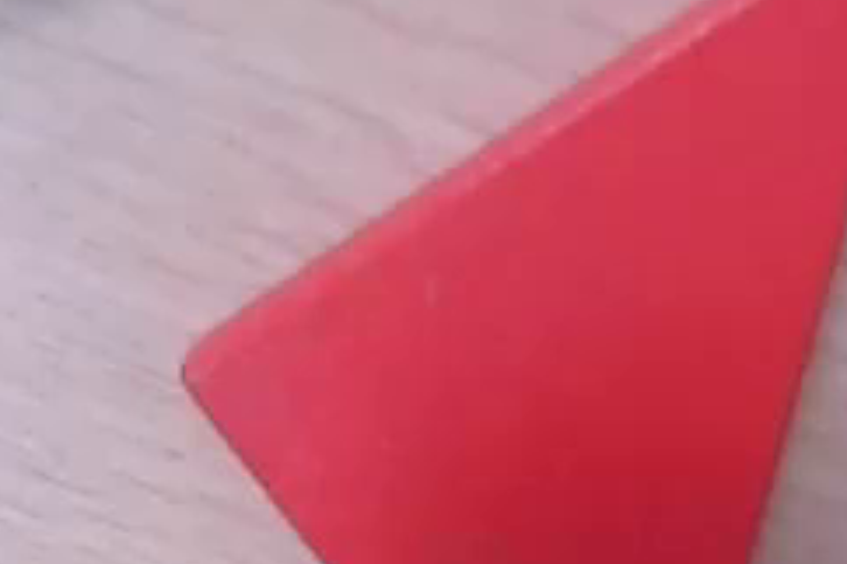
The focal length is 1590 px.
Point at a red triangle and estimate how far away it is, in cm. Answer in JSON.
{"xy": [516, 408], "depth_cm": 13.2}
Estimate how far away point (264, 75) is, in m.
0.124
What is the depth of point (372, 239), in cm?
12.7
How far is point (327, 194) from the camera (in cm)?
12.8
